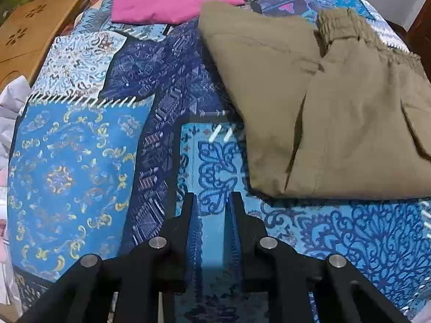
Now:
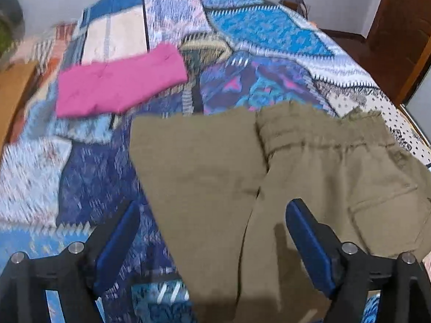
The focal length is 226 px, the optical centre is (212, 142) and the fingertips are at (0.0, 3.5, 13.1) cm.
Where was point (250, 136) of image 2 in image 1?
[306, 31]
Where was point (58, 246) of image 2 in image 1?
[96, 117]
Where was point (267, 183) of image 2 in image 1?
[326, 60]
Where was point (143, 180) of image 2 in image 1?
[212, 39]
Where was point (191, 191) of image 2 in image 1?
[258, 54]
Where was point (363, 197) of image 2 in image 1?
[411, 98]
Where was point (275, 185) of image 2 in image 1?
[335, 63]
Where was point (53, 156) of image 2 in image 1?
[106, 45]
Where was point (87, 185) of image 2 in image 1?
[139, 67]
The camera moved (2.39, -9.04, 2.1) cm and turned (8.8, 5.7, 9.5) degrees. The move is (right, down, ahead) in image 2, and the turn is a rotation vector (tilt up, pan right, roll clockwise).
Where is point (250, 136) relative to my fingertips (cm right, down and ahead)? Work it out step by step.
Match in image 1: (306, 31)
Lens distortion: too large to triangulate
Estimated depth ≈ 20.7 cm
Right of the camera = (x - centre x) * depth / focal length = (250 - 212) * 20.7 / 226 = 3.5 cm
Down from the camera = (y - centre y) * depth / focal length = (136 - 142) * 20.7 / 226 = -0.5 cm
From the fingertips = (right, down, depth) - fingertips = (3.5, -0.5, 20.7) - (0.0, 3.5, 13.1) = (3.5, -4.0, 7.6) cm
Is that point where the fingertips would close? no
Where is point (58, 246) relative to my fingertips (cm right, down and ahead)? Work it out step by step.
Match in image 1: (96, 117)
Lens distortion: too large to triangulate
Estimated depth ≈ 19.4 cm
Right of the camera ≈ -17.6 cm
Down from the camera ≈ 11.9 cm
From the fingertips = (right, down, depth) - fingertips = (-17.6, 11.9, 19.4) - (0.0, 3.5, 13.1) = (-17.6, 8.4, 6.3) cm
Is that point where the fingertips would close? no
